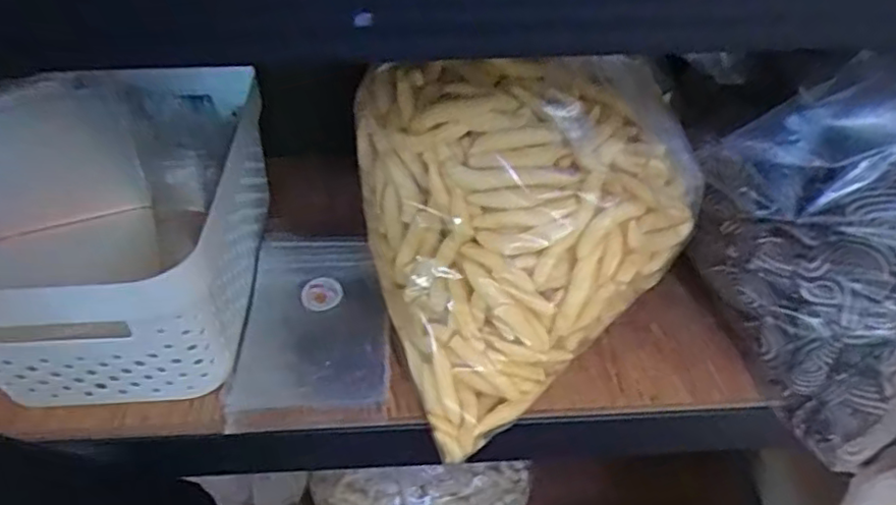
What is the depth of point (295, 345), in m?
0.456
